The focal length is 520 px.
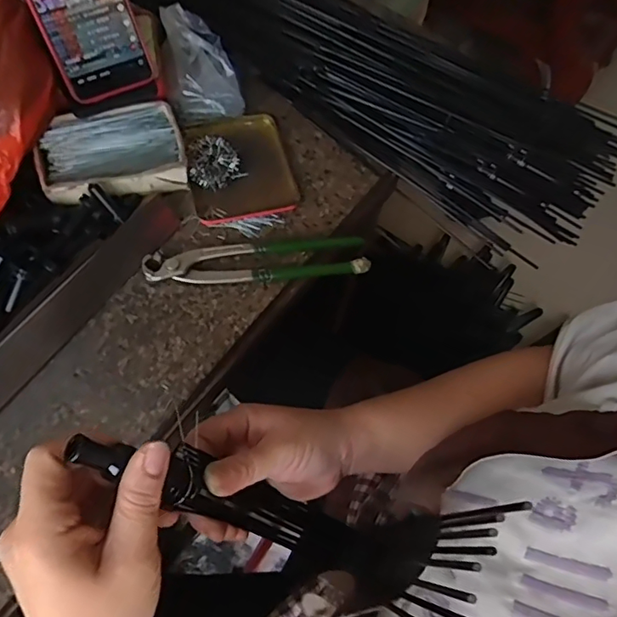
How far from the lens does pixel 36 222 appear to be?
1.449 ft

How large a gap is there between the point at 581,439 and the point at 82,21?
0.48 metres

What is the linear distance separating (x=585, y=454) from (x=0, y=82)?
473mm

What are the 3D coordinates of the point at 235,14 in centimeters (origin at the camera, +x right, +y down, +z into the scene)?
(-7.7, -31.0, 55.1)

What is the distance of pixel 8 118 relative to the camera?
0.41 meters

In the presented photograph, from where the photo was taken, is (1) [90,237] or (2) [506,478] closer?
(2) [506,478]

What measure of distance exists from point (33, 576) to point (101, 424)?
0.20 meters

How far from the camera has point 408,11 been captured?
106.4 centimetres

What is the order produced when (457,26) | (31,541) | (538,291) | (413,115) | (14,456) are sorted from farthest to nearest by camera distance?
(538,291)
(457,26)
(413,115)
(14,456)
(31,541)

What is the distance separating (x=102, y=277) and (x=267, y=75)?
0.28m

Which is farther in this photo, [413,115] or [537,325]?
[537,325]

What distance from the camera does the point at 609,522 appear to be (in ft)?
0.73

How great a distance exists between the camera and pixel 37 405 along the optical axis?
1.344 feet

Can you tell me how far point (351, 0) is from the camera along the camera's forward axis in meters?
0.65

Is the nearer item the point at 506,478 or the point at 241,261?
the point at 506,478

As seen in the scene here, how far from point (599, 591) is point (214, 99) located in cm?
49.7

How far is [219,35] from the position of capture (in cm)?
54.6

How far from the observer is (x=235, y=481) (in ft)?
0.97

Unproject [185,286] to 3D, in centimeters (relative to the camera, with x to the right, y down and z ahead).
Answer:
(-11.0, -1.9, 46.5)

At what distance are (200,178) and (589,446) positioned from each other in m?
0.40

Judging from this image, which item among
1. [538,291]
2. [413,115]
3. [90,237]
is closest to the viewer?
[90,237]

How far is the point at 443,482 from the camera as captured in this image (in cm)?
26.5

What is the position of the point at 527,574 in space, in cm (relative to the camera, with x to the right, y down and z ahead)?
(10.1, 12.3, 24.1)
